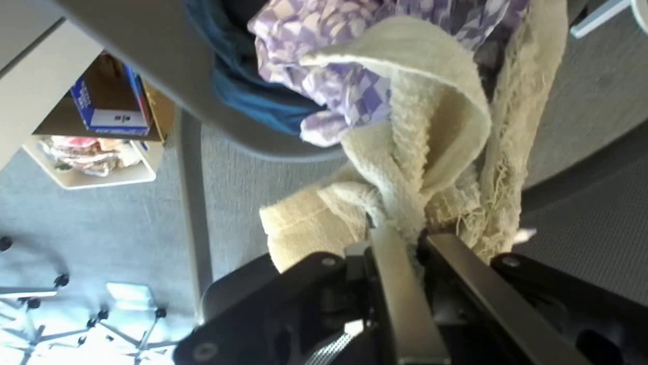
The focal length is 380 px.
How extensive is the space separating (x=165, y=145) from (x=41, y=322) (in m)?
2.075

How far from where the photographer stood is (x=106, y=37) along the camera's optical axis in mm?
391

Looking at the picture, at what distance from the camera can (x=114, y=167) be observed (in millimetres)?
1457

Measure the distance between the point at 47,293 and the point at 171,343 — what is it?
1.043 meters

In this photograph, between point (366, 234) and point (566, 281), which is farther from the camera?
point (366, 234)

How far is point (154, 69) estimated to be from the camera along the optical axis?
0.417 m

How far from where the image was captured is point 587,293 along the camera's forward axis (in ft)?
0.346

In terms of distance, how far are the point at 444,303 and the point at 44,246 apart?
2.460 m

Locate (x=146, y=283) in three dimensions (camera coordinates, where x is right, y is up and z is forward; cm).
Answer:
(-109.1, -61.8, 232.6)

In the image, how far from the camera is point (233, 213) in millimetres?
1873

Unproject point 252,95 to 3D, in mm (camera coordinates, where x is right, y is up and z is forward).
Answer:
(-71, 87, 378)

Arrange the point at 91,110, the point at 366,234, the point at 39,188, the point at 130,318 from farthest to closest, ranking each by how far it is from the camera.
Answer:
1. the point at 130,318
2. the point at 39,188
3. the point at 91,110
4. the point at 366,234

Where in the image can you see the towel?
[447,93]

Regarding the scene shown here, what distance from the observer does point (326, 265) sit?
117mm

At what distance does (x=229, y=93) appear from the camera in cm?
39.2

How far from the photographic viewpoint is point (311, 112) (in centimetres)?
39.3

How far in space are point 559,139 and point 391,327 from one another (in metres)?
1.636

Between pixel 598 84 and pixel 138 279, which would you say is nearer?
pixel 598 84
